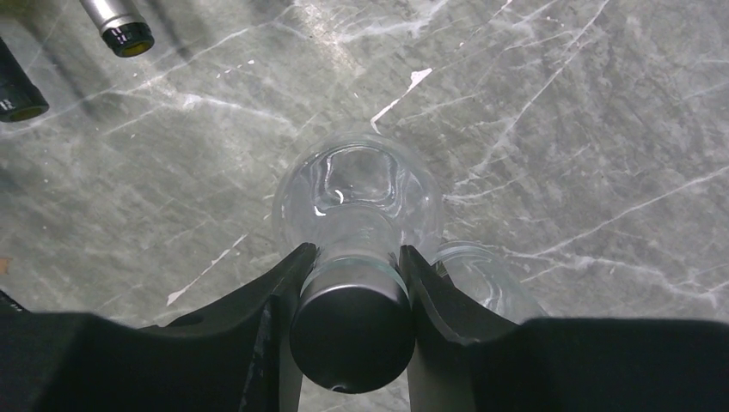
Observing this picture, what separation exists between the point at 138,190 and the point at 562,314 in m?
0.42

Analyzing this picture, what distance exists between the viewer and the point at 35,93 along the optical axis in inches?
10.11

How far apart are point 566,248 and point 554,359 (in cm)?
36.3

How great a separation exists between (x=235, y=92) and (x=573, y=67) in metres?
0.28

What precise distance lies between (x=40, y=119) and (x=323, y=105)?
0.24 meters

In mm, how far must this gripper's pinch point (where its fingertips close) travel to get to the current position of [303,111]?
196

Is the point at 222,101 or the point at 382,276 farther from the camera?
the point at 222,101

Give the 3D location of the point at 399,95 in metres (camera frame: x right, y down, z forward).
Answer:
(0.023, -0.090, 0.310)

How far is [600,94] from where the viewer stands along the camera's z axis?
314 mm

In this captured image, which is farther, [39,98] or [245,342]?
[39,98]

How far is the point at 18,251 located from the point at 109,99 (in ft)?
0.56

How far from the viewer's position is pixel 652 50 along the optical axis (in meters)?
0.30

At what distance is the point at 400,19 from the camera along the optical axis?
29.5 cm

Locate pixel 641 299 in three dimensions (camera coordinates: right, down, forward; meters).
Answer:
(0.269, 0.095, 0.367)

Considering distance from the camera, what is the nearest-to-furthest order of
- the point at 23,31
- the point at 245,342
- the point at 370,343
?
1. the point at 245,342
2. the point at 370,343
3. the point at 23,31

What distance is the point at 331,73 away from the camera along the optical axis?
304mm

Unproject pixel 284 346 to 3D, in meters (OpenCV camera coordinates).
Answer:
(-0.022, 0.035, 0.093)

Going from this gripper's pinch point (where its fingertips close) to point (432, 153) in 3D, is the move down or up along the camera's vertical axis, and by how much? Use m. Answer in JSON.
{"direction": "up", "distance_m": 0.063}

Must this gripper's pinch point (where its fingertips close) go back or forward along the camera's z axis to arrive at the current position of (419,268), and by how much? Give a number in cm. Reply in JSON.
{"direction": "back", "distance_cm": 3.7}

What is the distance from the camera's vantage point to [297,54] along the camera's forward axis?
0.985 feet

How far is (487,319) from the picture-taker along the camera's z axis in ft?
0.26

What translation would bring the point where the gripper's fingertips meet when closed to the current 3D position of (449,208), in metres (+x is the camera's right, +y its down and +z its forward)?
(0.076, -0.015, 0.188)

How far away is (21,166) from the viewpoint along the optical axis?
1.045 feet

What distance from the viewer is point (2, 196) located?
325mm

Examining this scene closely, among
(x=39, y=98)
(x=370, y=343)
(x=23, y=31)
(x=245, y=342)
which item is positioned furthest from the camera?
(x=23, y=31)

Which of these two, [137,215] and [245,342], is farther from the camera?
[137,215]

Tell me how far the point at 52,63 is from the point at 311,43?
21.0 centimetres
